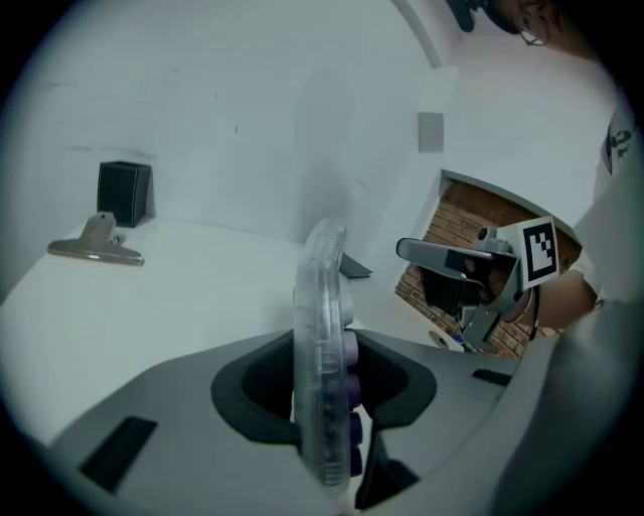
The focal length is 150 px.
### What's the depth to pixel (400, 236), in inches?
33.3

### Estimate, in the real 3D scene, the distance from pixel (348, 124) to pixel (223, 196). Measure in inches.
19.0

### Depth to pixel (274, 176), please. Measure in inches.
15.9

